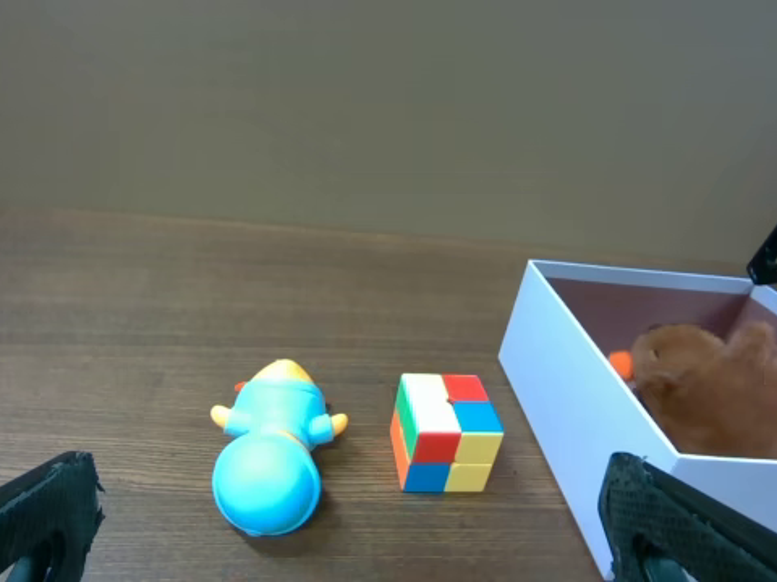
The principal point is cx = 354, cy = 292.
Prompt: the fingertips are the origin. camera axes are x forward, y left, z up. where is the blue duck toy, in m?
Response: 0.152, 0.040, -0.056

